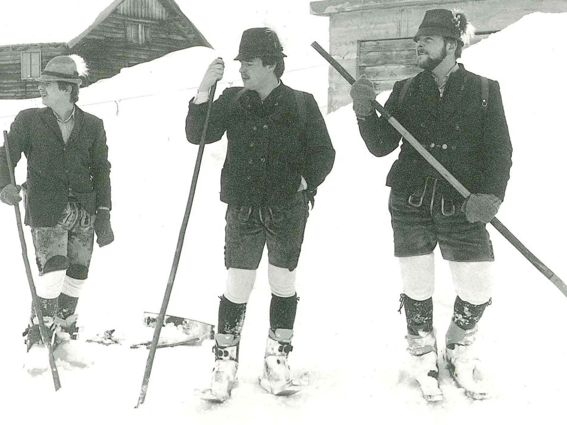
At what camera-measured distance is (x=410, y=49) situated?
10.3 m

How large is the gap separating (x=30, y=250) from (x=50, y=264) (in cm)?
415

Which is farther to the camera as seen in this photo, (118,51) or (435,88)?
(118,51)

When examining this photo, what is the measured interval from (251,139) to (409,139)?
0.92m

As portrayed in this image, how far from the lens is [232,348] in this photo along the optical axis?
141 inches

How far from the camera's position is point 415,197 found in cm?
352

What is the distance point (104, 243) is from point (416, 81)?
2.37 meters

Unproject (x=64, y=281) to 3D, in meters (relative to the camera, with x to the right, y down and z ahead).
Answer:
(-1.54, 0.48, 4.13)

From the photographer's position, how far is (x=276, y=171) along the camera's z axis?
348 centimetres

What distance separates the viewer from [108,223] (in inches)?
165

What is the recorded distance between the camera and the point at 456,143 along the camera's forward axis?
11.2ft

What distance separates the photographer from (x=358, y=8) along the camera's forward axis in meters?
10.5

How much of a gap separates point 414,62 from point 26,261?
318 inches

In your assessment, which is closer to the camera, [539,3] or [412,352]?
[412,352]

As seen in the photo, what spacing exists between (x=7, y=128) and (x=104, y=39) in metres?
8.36

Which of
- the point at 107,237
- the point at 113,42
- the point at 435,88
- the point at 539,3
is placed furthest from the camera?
the point at 113,42

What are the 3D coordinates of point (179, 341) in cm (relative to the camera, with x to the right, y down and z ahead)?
(-80, 100, 455)

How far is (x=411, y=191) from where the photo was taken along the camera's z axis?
3.53 meters

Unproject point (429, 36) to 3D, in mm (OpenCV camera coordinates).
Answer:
(839, -1016, 3409)

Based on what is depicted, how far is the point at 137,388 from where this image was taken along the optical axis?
365cm

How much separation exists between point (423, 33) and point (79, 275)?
2.78 meters

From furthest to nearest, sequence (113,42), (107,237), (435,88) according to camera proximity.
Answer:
1. (113,42)
2. (107,237)
3. (435,88)

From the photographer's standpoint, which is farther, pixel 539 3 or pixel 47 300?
pixel 539 3
